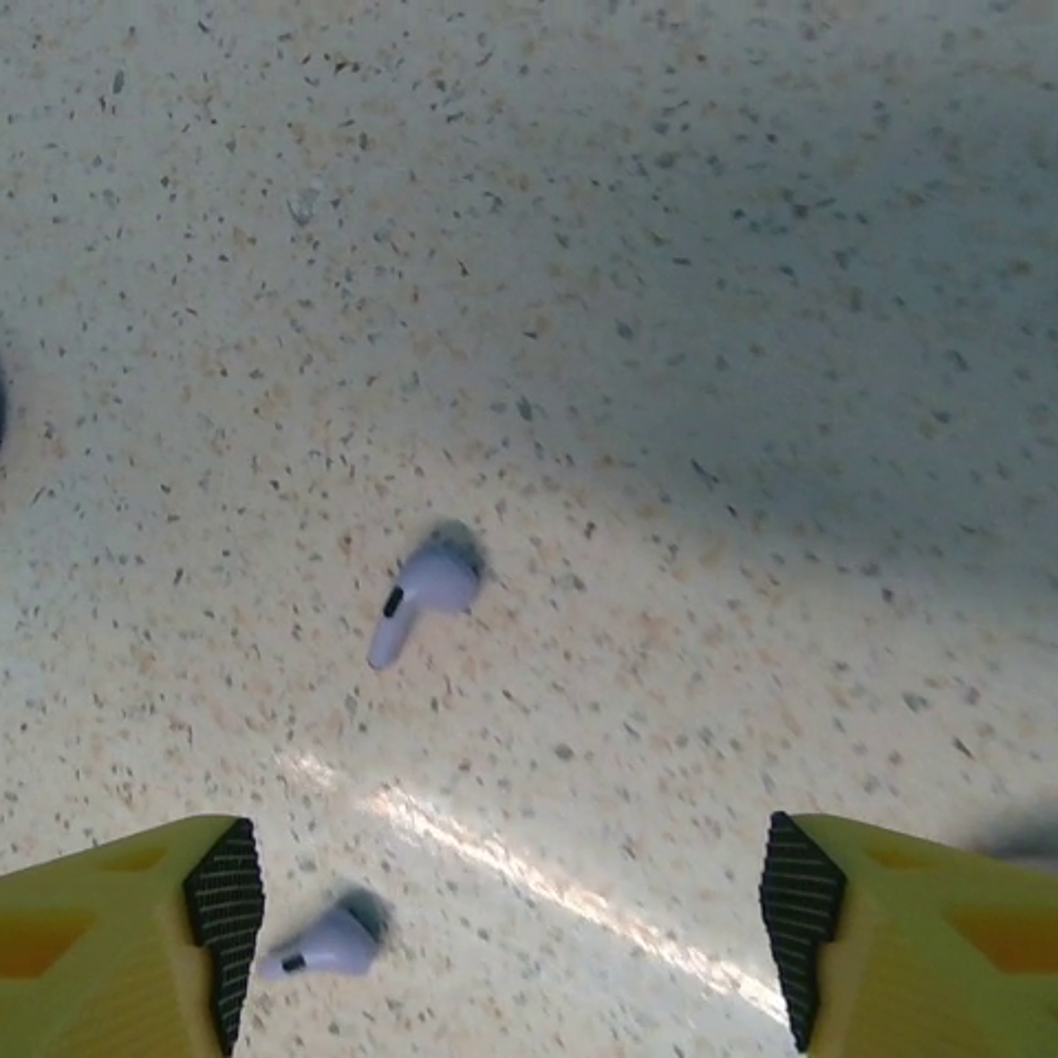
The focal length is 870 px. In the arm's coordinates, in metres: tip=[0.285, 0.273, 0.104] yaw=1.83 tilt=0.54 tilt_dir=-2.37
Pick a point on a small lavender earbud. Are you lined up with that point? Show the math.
Small lavender earbud: pixel (437, 578)
Going straight down, the gripper lands at: (633, 704)
Gap right in the image ≈ -0.039 m
Gap up in the image ≈ 0.027 m
Image right, in the arm's axes = (cos(yaw), sin(yaw)) = (cos(1.83), sin(1.83)) = (-0.256, 0.967)
Image up, in the arm's axes = (-sin(yaw), cos(yaw)) = (-0.967, -0.256)
Move = gap right × image right + gap up × image up = -0.039 × (-0.256, 0.967) + 0.027 × (-0.967, -0.256) = (-0.016, -0.045) m
Target = tip + move = (0.285, 0.273) + (-0.016, -0.045) = (0.269, 0.228) m
Distance to move = √((-0.016)² + (-0.045)²) = 0.048 m
Lined up (within 0.02 m)? 0.048 ≥ 0.02, so no
